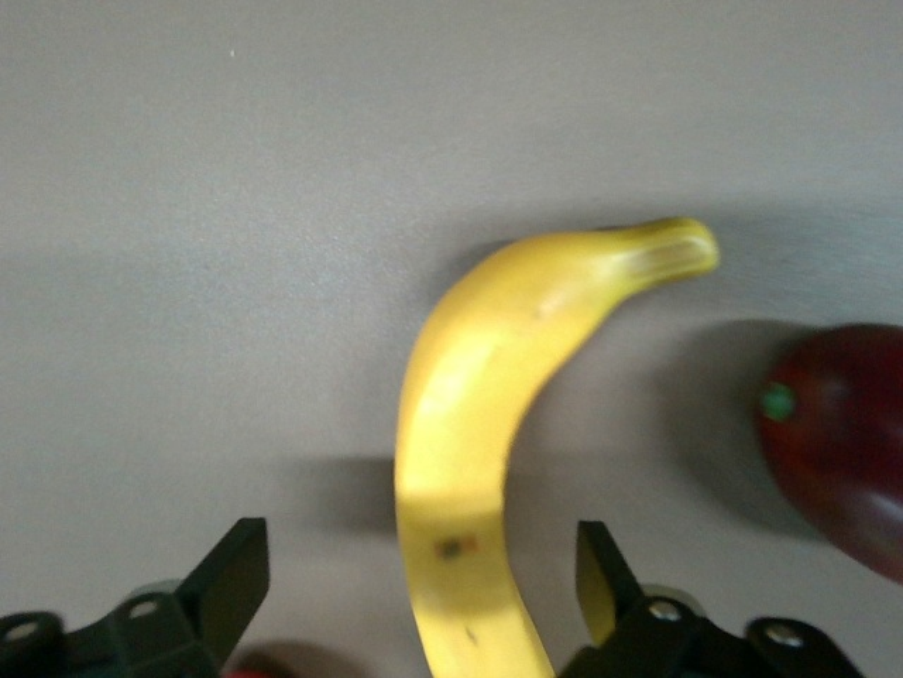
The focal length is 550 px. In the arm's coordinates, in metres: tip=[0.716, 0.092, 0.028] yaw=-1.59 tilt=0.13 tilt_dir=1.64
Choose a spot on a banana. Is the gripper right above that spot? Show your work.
Banana: pixel (512, 321)
Going straight down, the gripper lands at: (421, 551)
Gap right in the image ~ 0.028 m
Gap up in the image ~ 0.070 m
Image right, in the arm's axes = (cos(yaw), sin(yaw)) = (cos(-1.59), sin(-1.59)) = (-0.019, -1.000)
Image up, in the arm's axes = (-sin(yaw), cos(yaw)) = (1.000, -0.019)
Move = gap right * image right + gap up * image up = 0.028 * (-0.019, -1.000) + 0.070 * (1.000, -0.019) = (0.069, -0.029) m
Target = tip + move = (0.716, 0.092) + (0.069, -0.029) = (0.785, 0.063) m
Distance to move = sqrt(0.069**2 + (-0.029)**2) = 0.075 m
Lined up (within 0.02 m)? 0.075 >= 0.02, so no
